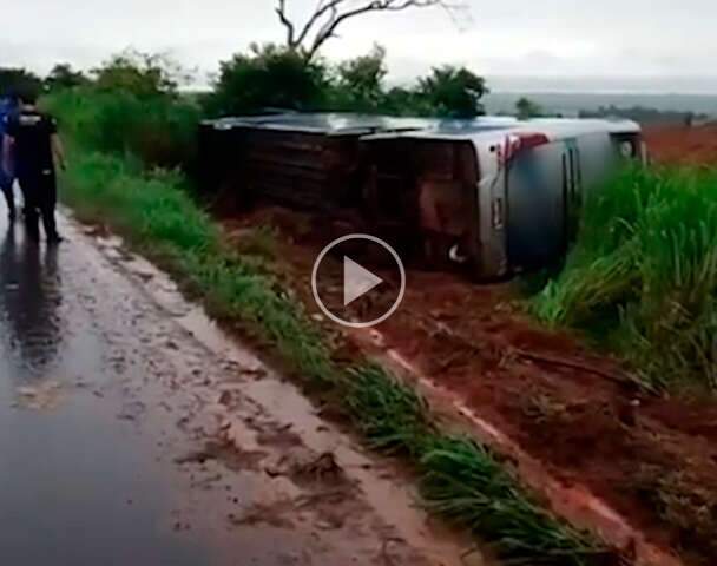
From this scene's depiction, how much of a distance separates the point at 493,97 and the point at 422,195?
586 inches

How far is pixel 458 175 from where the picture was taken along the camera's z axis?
37.9 feet

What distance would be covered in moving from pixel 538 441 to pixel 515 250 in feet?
17.1

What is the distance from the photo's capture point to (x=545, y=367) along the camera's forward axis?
8375mm

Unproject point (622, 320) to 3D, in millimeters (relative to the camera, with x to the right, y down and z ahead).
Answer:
(1855, 261, 8898)

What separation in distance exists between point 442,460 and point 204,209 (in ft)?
40.9

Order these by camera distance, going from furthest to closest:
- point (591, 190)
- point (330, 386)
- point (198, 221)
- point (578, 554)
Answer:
point (198, 221) → point (591, 190) → point (330, 386) → point (578, 554)

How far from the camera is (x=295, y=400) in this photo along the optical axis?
734cm

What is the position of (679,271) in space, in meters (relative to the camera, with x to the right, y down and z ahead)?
(2.16, -0.08, 8.48)

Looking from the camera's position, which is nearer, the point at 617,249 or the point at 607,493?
the point at 607,493

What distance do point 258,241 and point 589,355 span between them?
585 centimetres

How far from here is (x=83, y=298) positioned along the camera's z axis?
1038 centimetres

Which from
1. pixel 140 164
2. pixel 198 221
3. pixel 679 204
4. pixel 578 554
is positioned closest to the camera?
pixel 578 554

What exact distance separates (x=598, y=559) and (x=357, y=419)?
87.0 inches

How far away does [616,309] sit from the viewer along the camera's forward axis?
29.9ft

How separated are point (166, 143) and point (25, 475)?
15.5 meters

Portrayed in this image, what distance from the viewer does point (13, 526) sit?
17.1 ft

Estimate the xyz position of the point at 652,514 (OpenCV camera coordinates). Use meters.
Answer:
(1.27, 1.00, 5.46)

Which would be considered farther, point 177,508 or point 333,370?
point 333,370

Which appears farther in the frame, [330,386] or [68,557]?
[330,386]

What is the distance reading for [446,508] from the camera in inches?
213

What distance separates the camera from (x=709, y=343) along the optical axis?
25.8ft

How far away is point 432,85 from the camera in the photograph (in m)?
25.2
